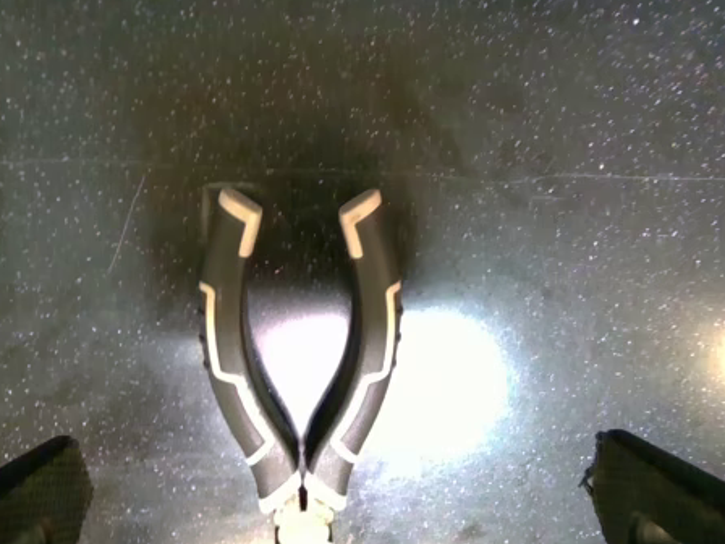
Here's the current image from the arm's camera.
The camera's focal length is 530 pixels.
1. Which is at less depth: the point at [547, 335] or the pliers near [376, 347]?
the pliers near [376, 347]
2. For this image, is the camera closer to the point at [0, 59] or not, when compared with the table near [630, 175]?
yes
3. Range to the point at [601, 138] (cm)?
16.1 cm
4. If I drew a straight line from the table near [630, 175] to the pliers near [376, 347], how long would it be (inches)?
3.7 in
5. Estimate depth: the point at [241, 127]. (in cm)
14.7 cm
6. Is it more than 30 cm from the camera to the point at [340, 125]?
no
